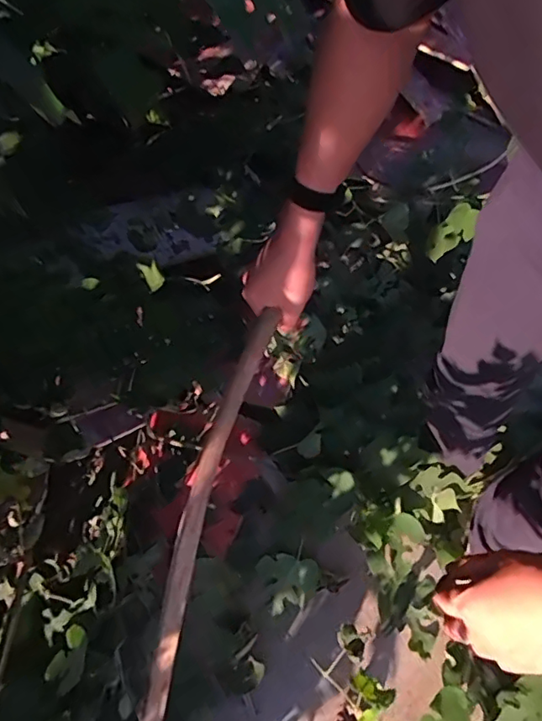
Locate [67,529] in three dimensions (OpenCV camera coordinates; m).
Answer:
(-0.405, 0.335, 1.115)

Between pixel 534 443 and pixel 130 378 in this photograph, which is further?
pixel 534 443

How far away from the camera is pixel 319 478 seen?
1.041 m

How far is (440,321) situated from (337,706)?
2.829 feet

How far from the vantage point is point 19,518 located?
2.839 feet

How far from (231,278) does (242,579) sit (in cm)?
61.0

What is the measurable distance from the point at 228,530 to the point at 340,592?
0.836ft

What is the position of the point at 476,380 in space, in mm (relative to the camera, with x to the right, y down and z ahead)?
(282, 27, 736)

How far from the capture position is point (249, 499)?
3.793 feet

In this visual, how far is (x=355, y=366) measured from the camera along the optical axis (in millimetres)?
1303

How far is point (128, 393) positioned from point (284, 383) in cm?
36.6

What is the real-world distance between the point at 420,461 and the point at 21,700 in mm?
780

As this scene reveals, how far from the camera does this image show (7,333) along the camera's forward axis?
35.31 inches

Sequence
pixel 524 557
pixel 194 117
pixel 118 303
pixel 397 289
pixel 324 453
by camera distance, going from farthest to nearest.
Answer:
pixel 194 117, pixel 397 289, pixel 324 453, pixel 118 303, pixel 524 557

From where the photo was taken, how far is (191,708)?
0.987 metres

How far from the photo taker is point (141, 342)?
1.053 metres

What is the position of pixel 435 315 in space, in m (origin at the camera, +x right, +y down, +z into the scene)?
(0.421, -0.117, 1.367)

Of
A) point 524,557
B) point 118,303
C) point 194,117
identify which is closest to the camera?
point 524,557

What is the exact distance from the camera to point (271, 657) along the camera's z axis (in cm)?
104.4

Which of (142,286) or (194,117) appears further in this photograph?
(194,117)

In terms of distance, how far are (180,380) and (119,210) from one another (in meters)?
0.477

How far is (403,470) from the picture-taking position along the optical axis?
108.7 cm

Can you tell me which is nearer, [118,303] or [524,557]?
[524,557]
